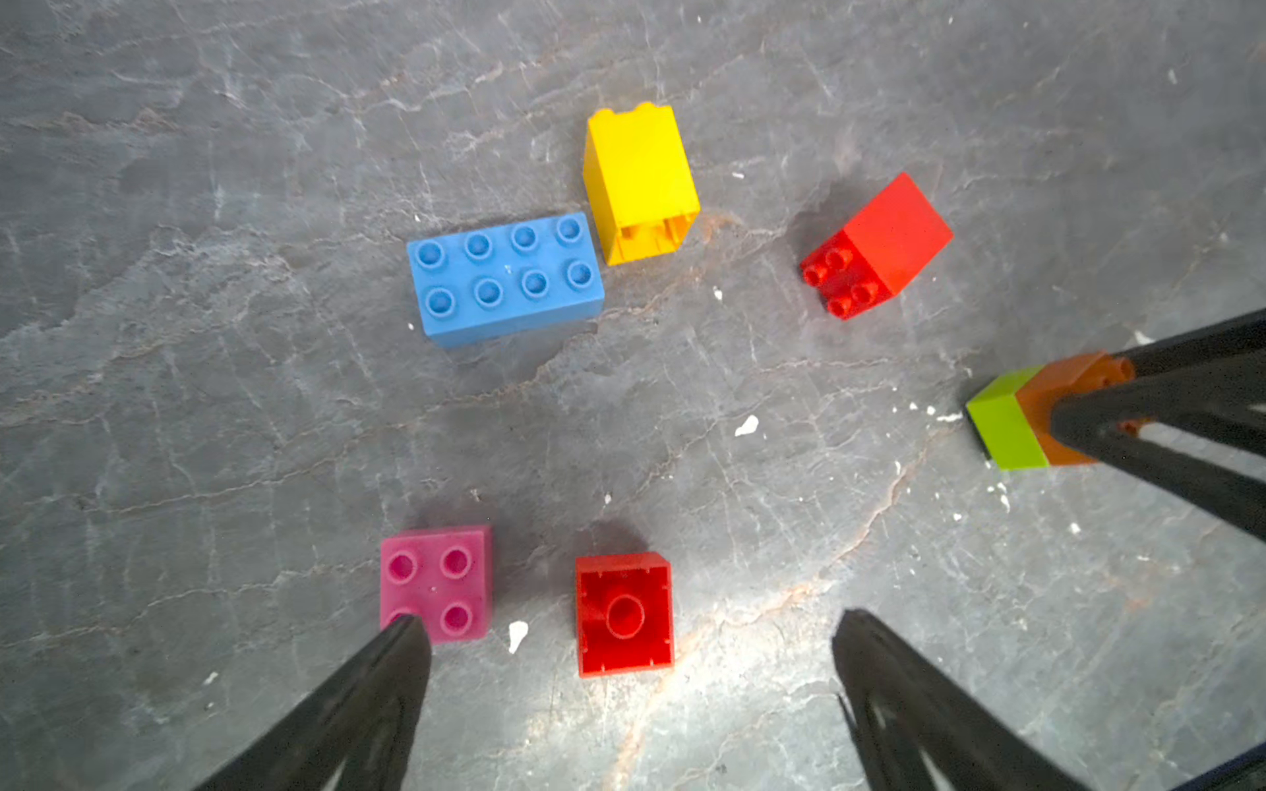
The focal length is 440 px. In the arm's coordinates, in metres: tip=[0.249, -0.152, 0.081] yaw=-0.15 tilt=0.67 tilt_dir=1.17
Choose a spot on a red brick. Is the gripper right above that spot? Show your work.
Red brick: pixel (623, 614)
Going straight down, the gripper lands at: (596, 588)
Gap right in the picture ≈ 0.008 m
Gap up in the picture ≈ -0.008 m
Picture right, in the arm's axes = (cos(yaw), sin(yaw)) = (cos(-0.15), sin(-0.15)) = (0.989, -0.149)
Picture up, in the arm's axes = (-sin(yaw), cos(yaw)) = (0.149, 0.989)
Move = gap right × picture right + gap up × picture up = 0.008 × (0.989, -0.149) + (-0.008) × (0.149, 0.989) = (0.007, -0.009) m
New position = tip + move = (0.249, -0.152) + (0.007, -0.009) = (0.256, -0.161) m
Length of the move = √(0.007² + (-0.009)²) = 0.011 m
Lined up (within 0.02 m)? 0.011 < 0.02, so yes
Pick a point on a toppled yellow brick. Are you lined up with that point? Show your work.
Toppled yellow brick: pixel (641, 182)
Going straight down, the gripper lands at: (596, 588)
Gap right in the picture ≈ 0.012 m
Gap up in the picture ≈ 0.131 m
Picture right, in the arm's axes = (cos(yaw), sin(yaw)) = (cos(-0.15), sin(-0.15)) = (0.989, -0.149)
Picture up, in the arm's axes = (-sin(yaw), cos(yaw)) = (0.149, 0.989)
Move = gap right × picture right + gap up × picture up = 0.012 × (0.989, -0.149) + 0.131 × (0.149, 0.989) = (0.031, 0.128) m
New position = tip + move = (0.249, -0.152) + (0.031, 0.128) = (0.280, -0.024) m
Length of the move = √(0.031² + 0.128²) = 0.132 m
Lined up (within 0.02 m)? 0.132 ≥ 0.02, so no
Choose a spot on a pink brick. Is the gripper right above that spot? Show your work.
Pink brick: pixel (436, 582)
Going straight down, the gripper lands at: (596, 588)
Gap right in the picture ≈ -0.052 m
Gap up in the picture ≈ 0.004 m
Picture right, in the arm's axes = (cos(yaw), sin(yaw)) = (cos(-0.15), sin(-0.15)) = (0.989, -0.149)
Picture up, in the arm's axes = (-sin(yaw), cos(yaw)) = (0.149, 0.989)
Move = gap right × picture right + gap up × picture up = -0.052 × (0.989, -0.149) + 0.004 × (0.149, 0.989) = (-0.051, 0.012) m
New position = tip + move = (0.249, -0.152) + (-0.051, 0.012) = (0.198, -0.140) m
Length of the move = √((-0.051)² + 0.012²) = 0.052 m
Lined up (within 0.02 m)? 0.052 ≥ 0.02, so no
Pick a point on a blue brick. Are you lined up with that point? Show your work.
Blue brick: pixel (508, 277)
Going straight down, the gripper lands at: (596, 588)
Gap right in the picture ≈ -0.033 m
Gap up in the picture ≈ 0.101 m
Picture right, in the arm's axes = (cos(yaw), sin(yaw)) = (cos(-0.15), sin(-0.15)) = (0.989, -0.149)
Picture up, in the arm's axes = (-sin(yaw), cos(yaw)) = (0.149, 0.989)
Move = gap right × picture right + gap up × picture up = -0.033 × (0.989, -0.149) + 0.101 × (0.149, 0.989) = (-0.018, 0.105) m
New position = tip + move = (0.249, -0.152) + (-0.018, 0.105) = (0.231, -0.047) m
Length of the move = √((-0.018)² + 0.105²) = 0.107 m
Lined up (within 0.02 m)? 0.107 ≥ 0.02, so no
